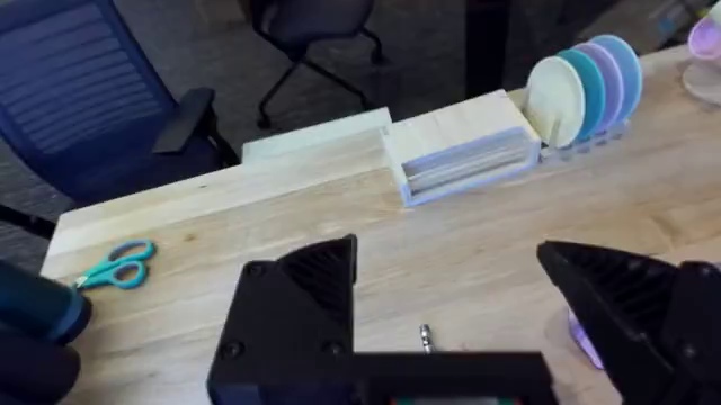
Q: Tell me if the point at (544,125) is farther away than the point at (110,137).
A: No.
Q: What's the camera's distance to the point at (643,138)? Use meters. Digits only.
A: 0.519
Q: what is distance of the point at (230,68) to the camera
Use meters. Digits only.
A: 2.235
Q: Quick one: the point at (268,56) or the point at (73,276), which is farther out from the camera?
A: point at (268,56)
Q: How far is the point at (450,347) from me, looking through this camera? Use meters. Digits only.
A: 0.433
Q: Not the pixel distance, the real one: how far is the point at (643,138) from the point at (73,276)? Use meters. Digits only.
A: 0.791
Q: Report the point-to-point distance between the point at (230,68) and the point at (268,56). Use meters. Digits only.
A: 0.219
